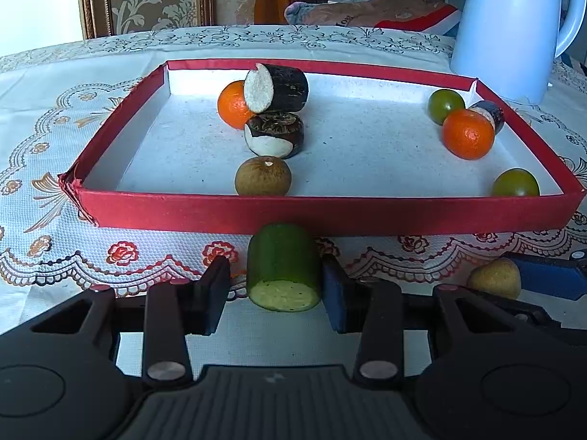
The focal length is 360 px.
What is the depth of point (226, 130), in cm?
28.2
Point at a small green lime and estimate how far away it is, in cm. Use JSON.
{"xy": [445, 101], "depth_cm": 28.4}
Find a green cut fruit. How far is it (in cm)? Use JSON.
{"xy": [283, 258], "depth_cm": 13.9}
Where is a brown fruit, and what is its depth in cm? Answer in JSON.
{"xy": [262, 176], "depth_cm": 19.4}
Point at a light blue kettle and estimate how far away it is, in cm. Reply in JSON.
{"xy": [509, 42], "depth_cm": 35.5}
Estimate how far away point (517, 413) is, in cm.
4.0
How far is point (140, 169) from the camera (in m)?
0.24
